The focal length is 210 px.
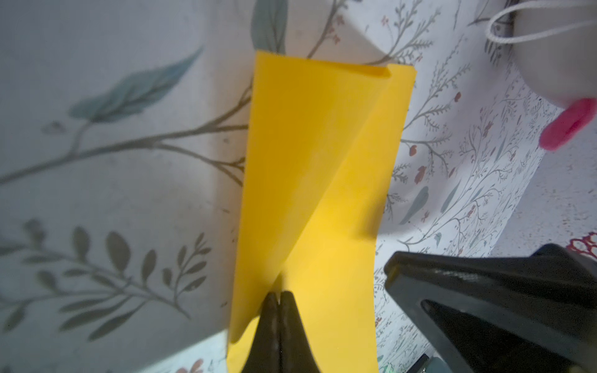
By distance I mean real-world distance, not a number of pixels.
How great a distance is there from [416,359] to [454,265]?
462 mm

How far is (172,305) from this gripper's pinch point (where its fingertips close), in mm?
45

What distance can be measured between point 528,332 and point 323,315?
0.272ft

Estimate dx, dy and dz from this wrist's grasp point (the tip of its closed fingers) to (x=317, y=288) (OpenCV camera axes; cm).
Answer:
(2.0, 0.1, 1.8)

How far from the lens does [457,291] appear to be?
0.089m

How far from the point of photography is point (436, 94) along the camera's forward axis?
111mm

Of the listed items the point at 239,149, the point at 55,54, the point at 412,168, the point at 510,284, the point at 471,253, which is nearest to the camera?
the point at 55,54

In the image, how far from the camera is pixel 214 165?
61mm

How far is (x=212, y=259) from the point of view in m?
0.072

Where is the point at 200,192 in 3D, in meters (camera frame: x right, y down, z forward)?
(-0.023, 0.002, 0.061)

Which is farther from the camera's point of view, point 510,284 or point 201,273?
point 510,284

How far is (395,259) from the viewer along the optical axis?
107 millimetres

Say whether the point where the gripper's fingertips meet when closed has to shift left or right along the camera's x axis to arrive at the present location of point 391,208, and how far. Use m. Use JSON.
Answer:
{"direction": "right", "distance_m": 0.069}

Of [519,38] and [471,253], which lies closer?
[519,38]

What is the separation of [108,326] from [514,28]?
246 mm

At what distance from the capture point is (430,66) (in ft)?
0.328

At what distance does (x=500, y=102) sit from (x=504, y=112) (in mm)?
24

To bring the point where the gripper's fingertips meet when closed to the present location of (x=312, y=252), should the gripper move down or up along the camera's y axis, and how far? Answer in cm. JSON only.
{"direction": "up", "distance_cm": 2.1}

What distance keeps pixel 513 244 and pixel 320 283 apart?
608mm

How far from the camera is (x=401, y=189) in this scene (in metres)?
0.127

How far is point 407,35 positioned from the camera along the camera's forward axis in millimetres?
84

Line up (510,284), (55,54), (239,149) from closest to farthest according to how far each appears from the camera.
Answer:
(55,54) → (239,149) → (510,284)

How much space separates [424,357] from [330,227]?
0.524m

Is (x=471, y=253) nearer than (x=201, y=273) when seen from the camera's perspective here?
No

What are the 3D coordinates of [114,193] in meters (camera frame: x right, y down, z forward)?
(-0.040, 0.002, 0.050)

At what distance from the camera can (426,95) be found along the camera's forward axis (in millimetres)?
107

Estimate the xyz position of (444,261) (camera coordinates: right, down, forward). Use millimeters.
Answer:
(80, 35, 101)
